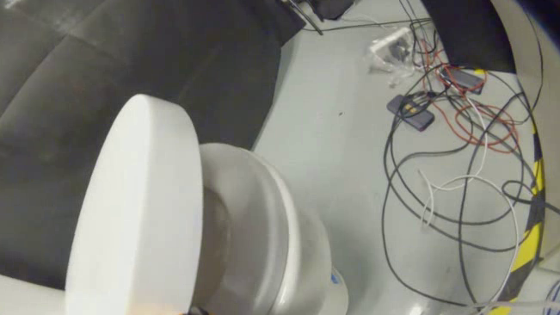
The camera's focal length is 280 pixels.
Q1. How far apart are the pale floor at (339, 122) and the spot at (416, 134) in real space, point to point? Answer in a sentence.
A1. My estimate is 0.209 m.

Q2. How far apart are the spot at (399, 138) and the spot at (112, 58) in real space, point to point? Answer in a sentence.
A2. My estimate is 0.674 m.

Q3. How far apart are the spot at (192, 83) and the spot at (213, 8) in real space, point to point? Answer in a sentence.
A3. My estimate is 0.287 m.

